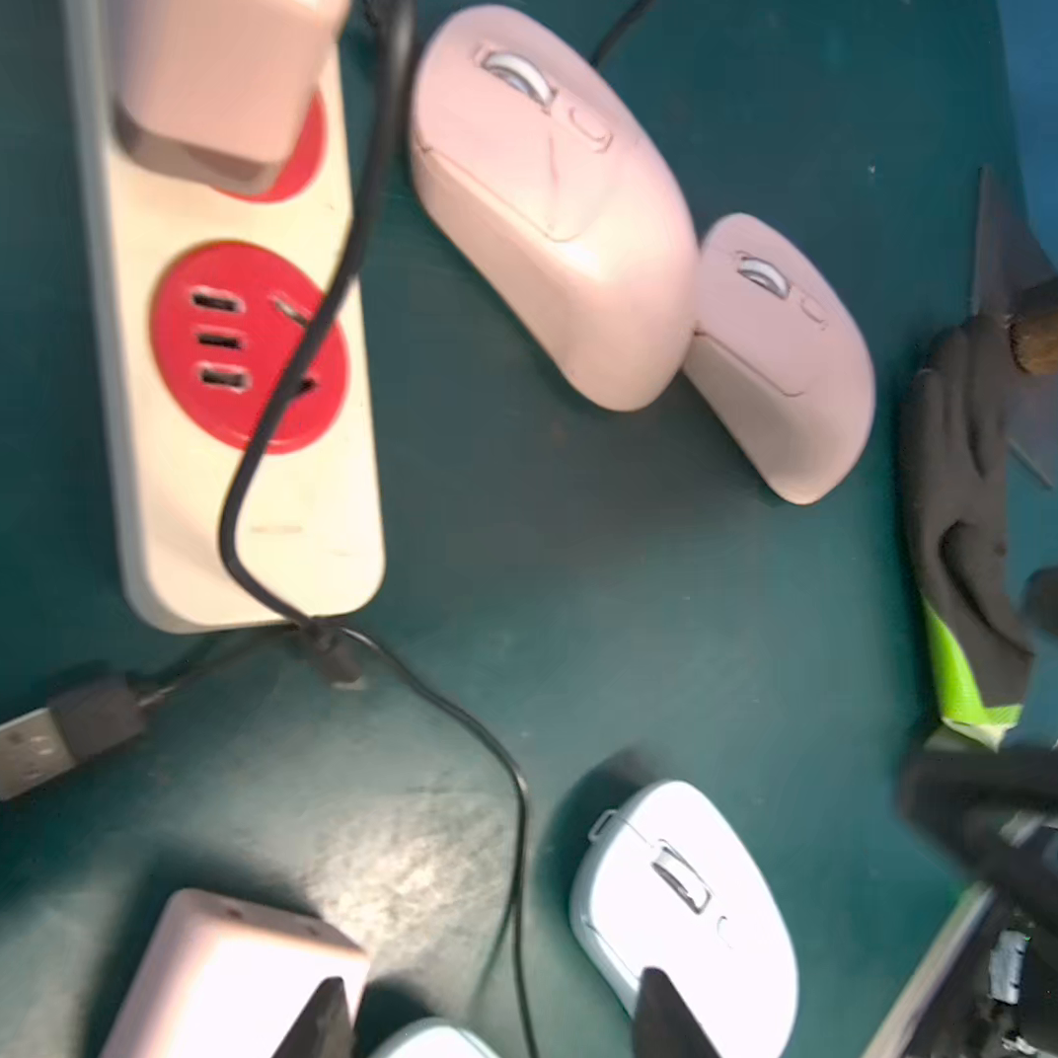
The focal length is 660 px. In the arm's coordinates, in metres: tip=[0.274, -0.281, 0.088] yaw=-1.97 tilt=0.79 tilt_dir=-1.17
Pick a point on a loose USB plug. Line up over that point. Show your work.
Loose USB plug: pixel (59, 740)
Going straight down, the gripper lands at: (310, 853)
Error right in the image ≈ -0.051 m
Error up in the image ≈ 0.030 m
Image right, in the arm's axes = (cos(yaw), sin(yaw)) = (cos(-1.97), sin(-1.97)) = (-0.389, -0.921)
Image up, in the arm's axes = (-sin(yaw), cos(yaw)) = (0.921, -0.389)
Move = error right · image right + error up · image up = -0.051 · (-0.389, -0.921) + 0.030 · (0.921, -0.389) = (0.047, 0.035) m
Target = tip + move = (0.274, -0.281) + (0.047, 0.035) = (0.321, -0.246) m
Distance to move = √(0.047² + 0.035²) = 0.059 m
Lined up before moving (within 0.02 m)? 0.059 ≥ 0.02, so no
